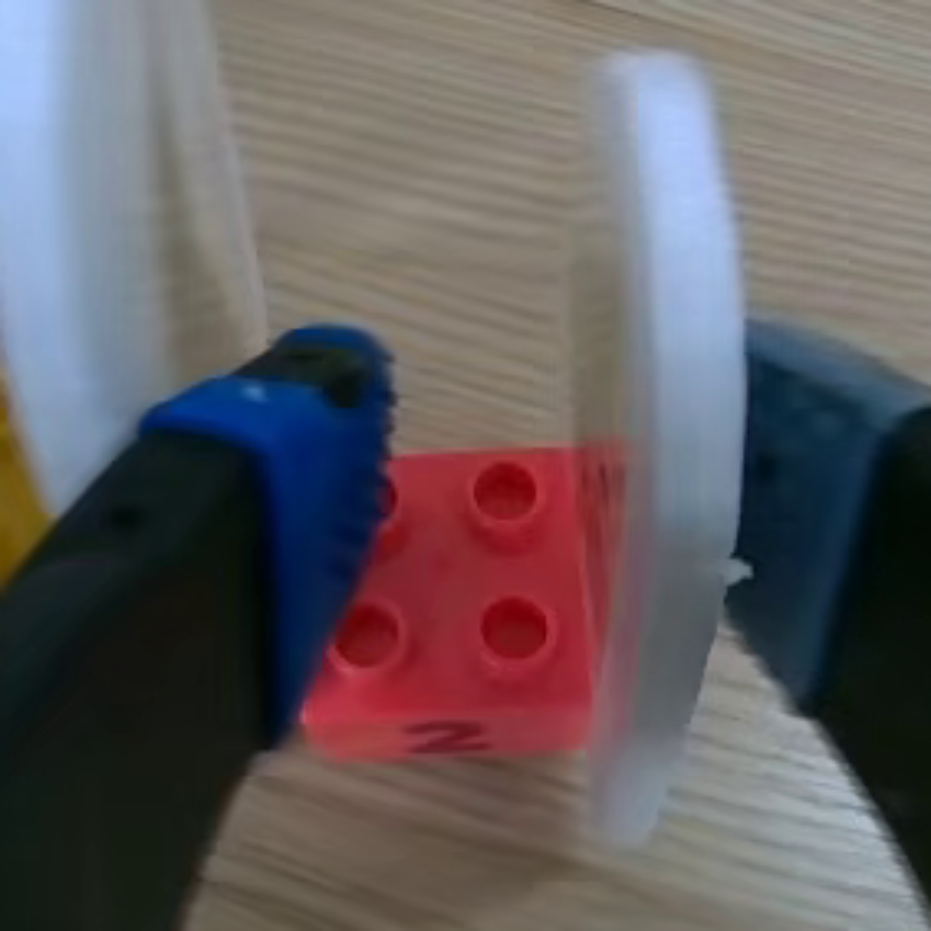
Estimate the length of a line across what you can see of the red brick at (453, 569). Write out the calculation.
Real span ≈ 3.6 cm
Endpoints: (453, 452), (453, 751)
Span in pixels = 751 - 452 = 299 px
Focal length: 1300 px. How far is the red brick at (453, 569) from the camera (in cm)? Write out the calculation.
Distance from the camera = focal length * real span / span in pixels = 1300 * 3.6 / 299 = 15.7 cm
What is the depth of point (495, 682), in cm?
13.7
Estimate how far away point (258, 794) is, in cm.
15.4
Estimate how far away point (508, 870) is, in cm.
15.3
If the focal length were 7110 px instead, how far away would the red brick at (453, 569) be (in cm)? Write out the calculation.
Distance from the camera = focal length * real span / span in pixels = 7110 * 3.6 / 299 = 85.6 cm
